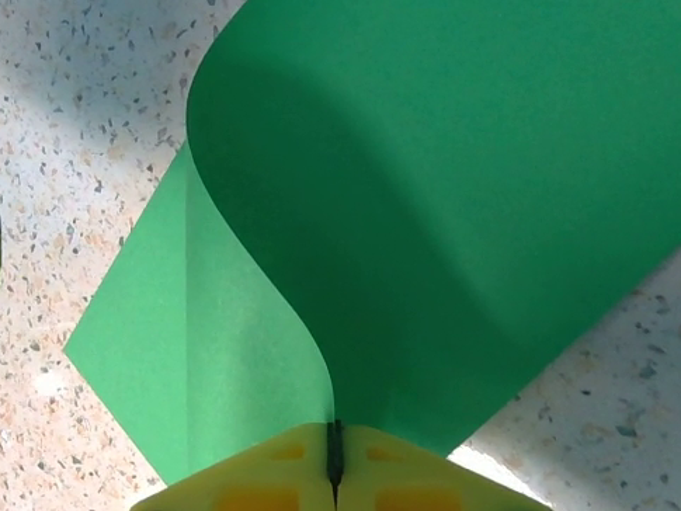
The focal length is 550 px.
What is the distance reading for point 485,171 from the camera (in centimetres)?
10.4

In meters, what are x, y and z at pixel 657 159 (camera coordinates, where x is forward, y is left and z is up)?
(0.093, -0.053, 0.016)

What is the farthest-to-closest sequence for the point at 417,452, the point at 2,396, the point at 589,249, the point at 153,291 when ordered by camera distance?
the point at 2,396
the point at 153,291
the point at 589,249
the point at 417,452

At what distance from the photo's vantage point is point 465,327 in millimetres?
109

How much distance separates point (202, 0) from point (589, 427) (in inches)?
4.97

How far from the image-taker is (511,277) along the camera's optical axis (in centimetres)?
10.4

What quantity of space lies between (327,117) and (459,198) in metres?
0.03

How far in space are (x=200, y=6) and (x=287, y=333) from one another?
8.1cm

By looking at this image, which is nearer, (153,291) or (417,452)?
(417,452)

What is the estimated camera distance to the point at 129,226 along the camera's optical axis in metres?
0.15

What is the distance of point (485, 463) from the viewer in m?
0.11

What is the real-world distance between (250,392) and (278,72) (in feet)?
0.24

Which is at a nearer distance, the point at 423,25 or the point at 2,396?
the point at 423,25

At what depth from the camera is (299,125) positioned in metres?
0.12

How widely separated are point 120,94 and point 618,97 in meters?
0.12

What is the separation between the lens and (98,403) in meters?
0.16

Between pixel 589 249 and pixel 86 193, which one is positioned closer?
pixel 589 249

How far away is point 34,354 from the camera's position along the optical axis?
172 mm

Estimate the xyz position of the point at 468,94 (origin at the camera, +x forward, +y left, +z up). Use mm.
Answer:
(104, -24, 31)

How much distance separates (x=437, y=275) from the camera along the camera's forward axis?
11.0 cm

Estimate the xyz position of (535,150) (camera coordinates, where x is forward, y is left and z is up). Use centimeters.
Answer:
(10.0, -3.5, 1.9)

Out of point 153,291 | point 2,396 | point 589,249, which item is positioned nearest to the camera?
point 589,249

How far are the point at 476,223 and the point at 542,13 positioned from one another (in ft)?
0.13
